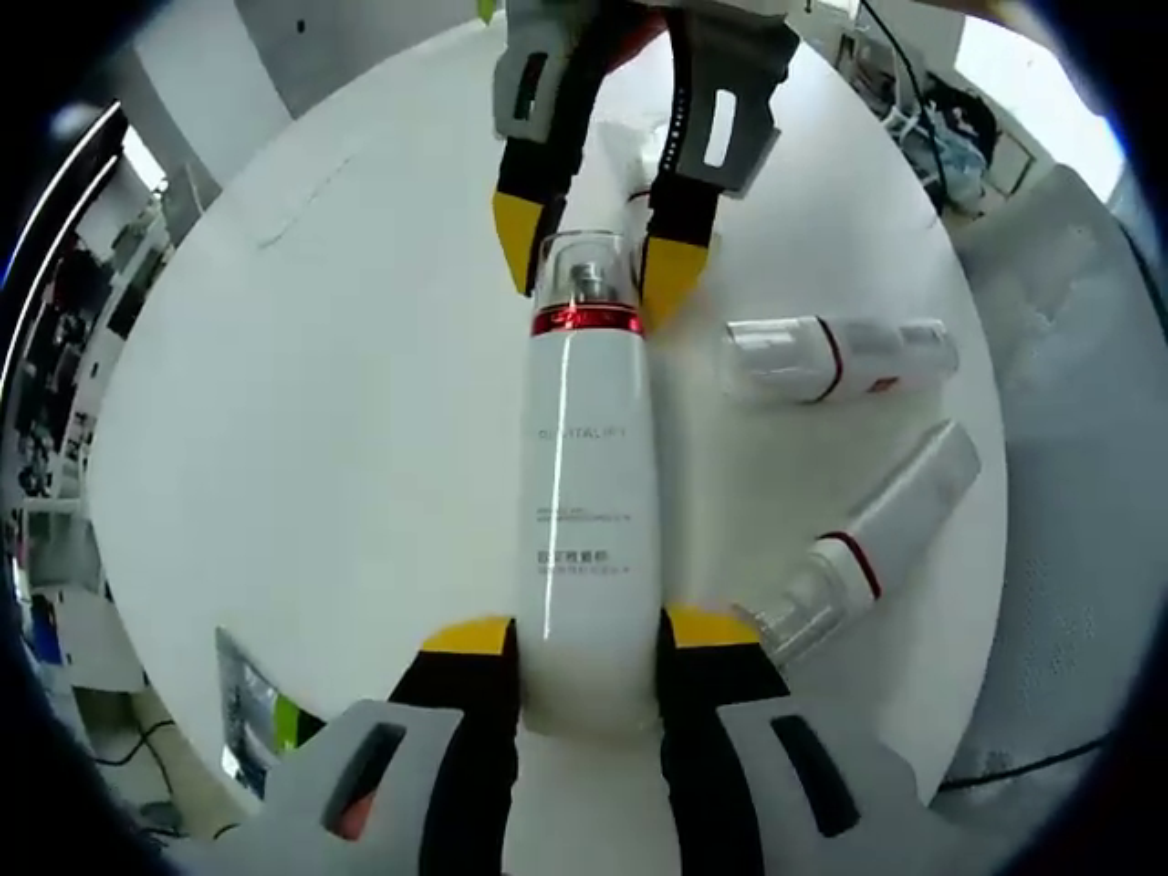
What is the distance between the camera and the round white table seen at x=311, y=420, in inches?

Somewhere near 6.2in.

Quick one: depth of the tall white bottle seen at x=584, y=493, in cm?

The depth is 9.9cm.

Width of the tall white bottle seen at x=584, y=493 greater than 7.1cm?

No

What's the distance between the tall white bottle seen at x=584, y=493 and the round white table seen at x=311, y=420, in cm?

Looks like 15.4cm.

